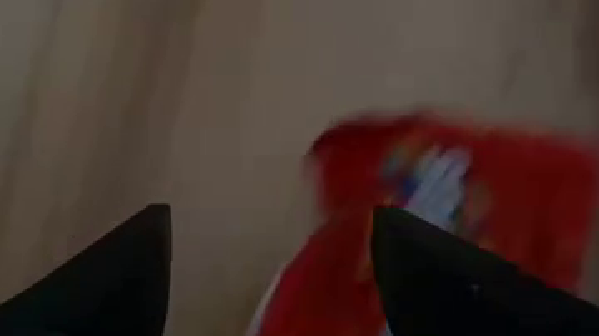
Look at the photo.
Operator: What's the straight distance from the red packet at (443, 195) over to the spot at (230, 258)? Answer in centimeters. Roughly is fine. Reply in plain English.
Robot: As the crow flies, the red packet at (443, 195) to the spot at (230, 258) is 6 centimeters.
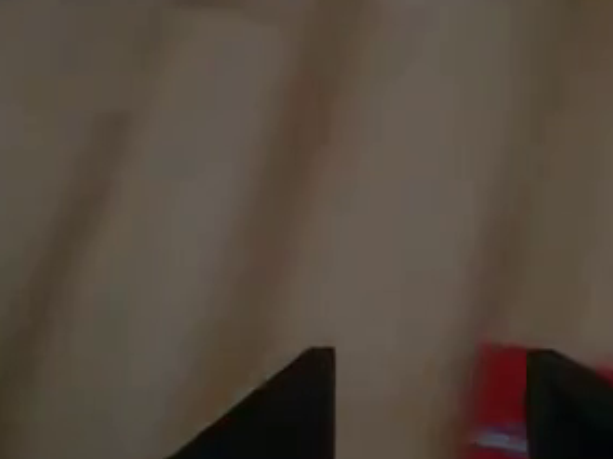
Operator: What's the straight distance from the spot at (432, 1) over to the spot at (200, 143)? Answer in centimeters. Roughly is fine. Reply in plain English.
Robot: As the crow flies, the spot at (432, 1) to the spot at (200, 143) is 10 centimeters.
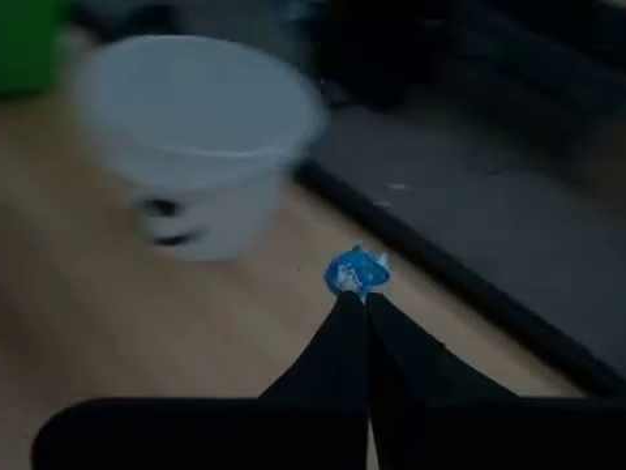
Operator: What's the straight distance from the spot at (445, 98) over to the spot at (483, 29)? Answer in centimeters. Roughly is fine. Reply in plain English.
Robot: As the crow flies, the spot at (445, 98) to the spot at (483, 29) is 44 centimeters.
